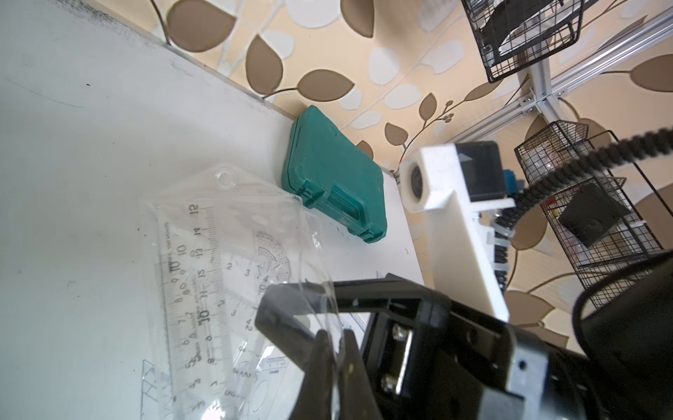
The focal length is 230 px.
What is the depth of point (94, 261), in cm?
20.9
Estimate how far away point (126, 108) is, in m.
0.273
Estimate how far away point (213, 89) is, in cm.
37.4
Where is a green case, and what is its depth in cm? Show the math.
Position in the image: (333, 175)
Opposite edges: (290, 139), (386, 228)
Span in pixels = √((386 − 290)² + (228 − 139)²) = 131 px
Physical span ≈ 25.4 cm
Depth = focal length × physical span / span in pixels = 230 × 25.4 / 131 = 44.6 cm
